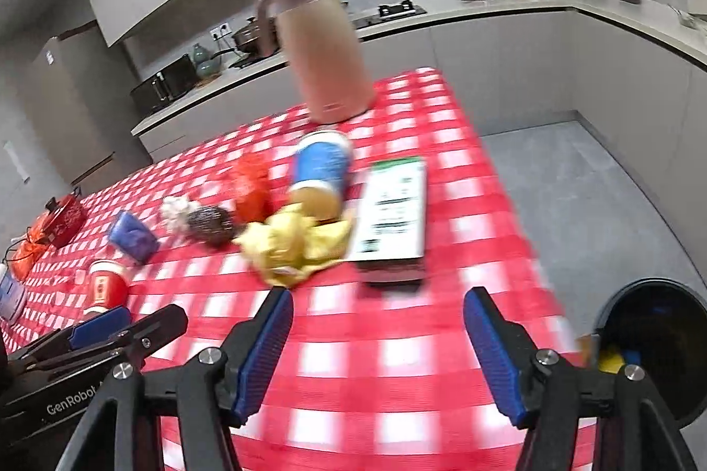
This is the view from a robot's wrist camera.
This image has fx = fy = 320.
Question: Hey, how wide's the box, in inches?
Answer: 2.3

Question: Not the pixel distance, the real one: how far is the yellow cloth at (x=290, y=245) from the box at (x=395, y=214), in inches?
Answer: 3.8

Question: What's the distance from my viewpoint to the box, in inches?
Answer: 10.3

